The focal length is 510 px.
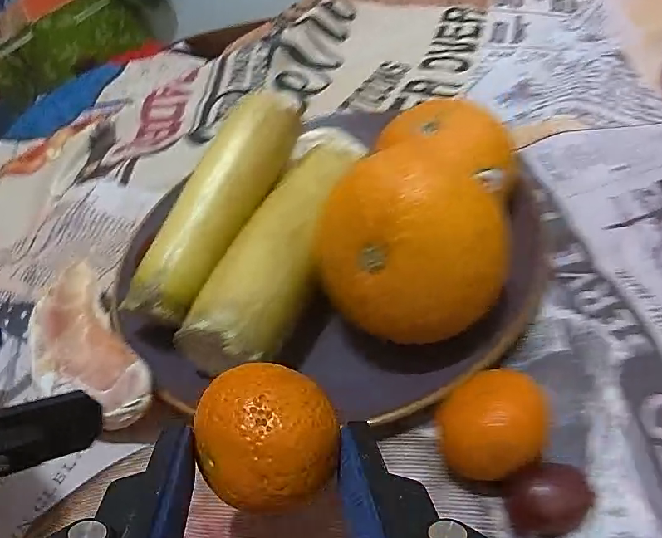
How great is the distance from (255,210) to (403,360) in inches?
3.32

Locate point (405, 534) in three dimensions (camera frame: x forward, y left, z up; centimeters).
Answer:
(7.8, -1.4, -4.4)

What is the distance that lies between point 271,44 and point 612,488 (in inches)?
16.65

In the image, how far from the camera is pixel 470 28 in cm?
41.8

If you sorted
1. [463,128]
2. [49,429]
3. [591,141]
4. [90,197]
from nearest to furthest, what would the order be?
[49,429] → [463,128] → [591,141] → [90,197]

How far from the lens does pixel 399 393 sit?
0.165 metres

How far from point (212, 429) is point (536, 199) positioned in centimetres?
16.5

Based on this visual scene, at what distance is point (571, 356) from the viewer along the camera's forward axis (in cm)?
16.4

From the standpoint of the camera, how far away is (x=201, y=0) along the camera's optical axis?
1504 mm

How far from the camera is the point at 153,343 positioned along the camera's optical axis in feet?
0.668

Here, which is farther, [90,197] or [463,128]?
[90,197]

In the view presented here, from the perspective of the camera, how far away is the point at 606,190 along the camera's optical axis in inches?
8.67

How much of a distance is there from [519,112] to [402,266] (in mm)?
205

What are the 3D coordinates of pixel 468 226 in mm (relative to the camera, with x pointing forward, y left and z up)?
(151, -41, 13)

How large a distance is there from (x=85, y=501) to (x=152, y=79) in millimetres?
937

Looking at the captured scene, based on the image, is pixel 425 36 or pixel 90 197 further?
pixel 425 36

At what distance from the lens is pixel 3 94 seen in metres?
1.399

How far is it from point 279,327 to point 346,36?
36.5 centimetres

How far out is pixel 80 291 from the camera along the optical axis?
211 mm

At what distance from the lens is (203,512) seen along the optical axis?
149 millimetres

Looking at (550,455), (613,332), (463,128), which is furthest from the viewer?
(463,128)

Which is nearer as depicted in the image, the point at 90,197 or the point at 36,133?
the point at 90,197

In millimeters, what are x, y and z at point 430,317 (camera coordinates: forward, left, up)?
(156, -31, -14)
